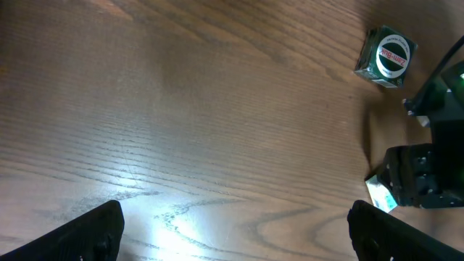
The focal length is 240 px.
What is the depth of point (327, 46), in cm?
30.9
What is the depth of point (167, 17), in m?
0.254
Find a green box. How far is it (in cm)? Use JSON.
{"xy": [388, 49], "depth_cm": 30.7}
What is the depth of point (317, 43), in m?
0.305
